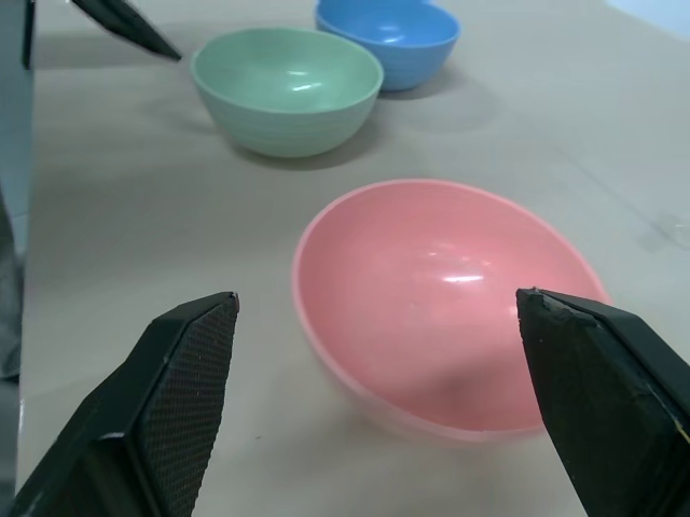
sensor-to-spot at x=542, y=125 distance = 0.375 m
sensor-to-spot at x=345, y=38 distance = 0.334 m
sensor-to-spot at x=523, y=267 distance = 0.228 m
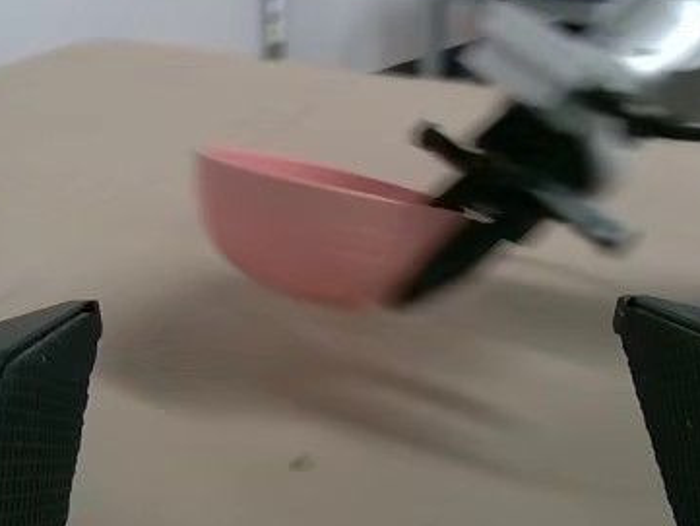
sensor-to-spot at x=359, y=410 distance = 0.334 m
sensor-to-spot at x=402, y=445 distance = 0.318 m
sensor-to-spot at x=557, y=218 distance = 0.343 m
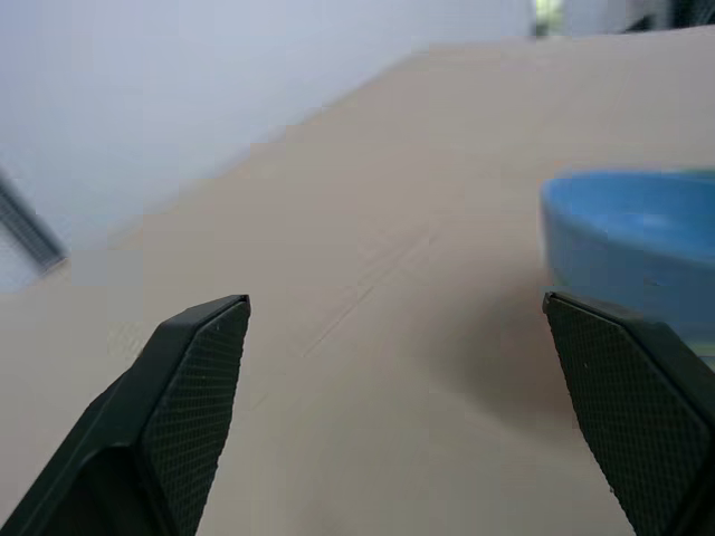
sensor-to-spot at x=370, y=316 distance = 0.335 m
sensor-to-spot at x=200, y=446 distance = 0.073 m
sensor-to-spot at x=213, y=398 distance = 0.080 m
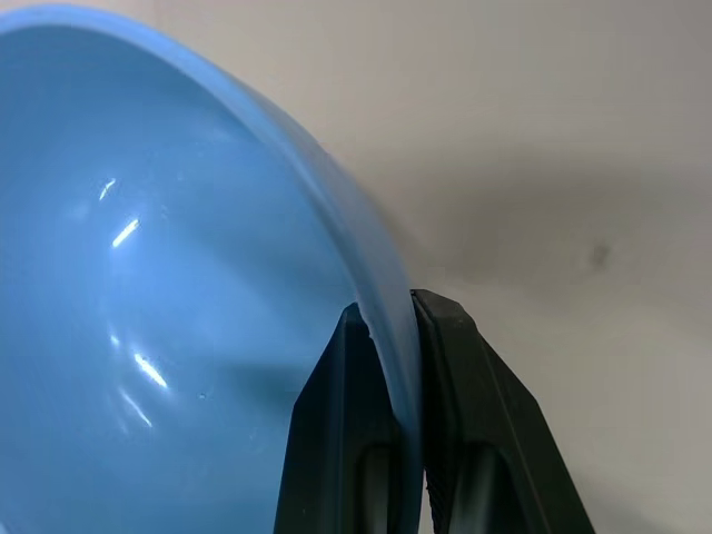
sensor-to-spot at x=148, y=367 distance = 0.146 m
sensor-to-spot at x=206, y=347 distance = 0.140 m
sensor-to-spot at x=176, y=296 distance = 0.139 m
